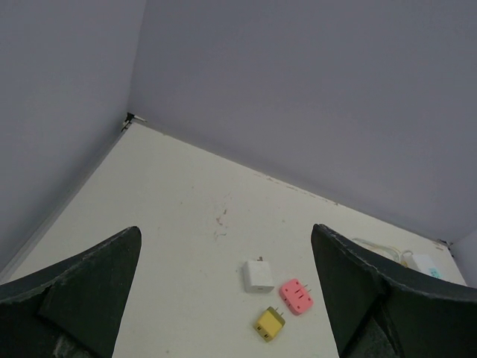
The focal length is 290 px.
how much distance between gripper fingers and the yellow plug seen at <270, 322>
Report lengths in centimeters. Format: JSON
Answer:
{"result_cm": 44.5}
